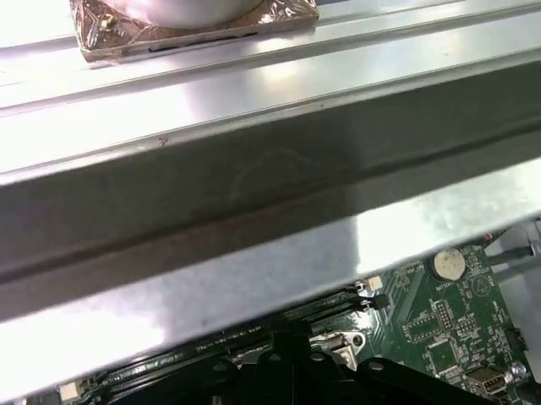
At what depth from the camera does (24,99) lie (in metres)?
0.201

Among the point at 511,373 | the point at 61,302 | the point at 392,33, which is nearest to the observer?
the point at 61,302

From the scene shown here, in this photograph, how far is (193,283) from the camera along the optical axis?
0.032m

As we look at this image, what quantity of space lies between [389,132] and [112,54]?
8.81 inches

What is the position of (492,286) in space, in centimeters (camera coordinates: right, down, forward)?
(13.6, 4.9, 20.2)

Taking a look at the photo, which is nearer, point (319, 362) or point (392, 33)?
point (319, 362)

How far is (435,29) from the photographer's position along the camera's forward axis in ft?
0.837

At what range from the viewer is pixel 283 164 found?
0.114 ft

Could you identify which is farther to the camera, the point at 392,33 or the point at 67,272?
the point at 392,33

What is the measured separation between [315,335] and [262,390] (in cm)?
9.7

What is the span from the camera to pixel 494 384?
17.9 cm

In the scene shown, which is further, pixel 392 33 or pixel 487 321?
pixel 392 33

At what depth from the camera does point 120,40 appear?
209mm

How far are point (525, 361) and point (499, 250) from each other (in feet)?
0.225

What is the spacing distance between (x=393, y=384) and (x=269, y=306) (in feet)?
0.243

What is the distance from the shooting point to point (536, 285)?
22.2cm

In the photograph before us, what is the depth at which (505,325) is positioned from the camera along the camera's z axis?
0.199 m

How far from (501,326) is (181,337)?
231 mm

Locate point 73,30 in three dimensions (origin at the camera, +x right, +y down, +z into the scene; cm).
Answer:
(-12.6, -11.3, 21.2)

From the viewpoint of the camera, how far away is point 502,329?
199mm

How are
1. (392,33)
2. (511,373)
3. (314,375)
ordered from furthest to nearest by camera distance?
(392,33)
(511,373)
(314,375)

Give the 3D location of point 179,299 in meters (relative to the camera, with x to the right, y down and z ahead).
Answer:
(-0.009, 0.009, 0.032)

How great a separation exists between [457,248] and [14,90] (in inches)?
11.16
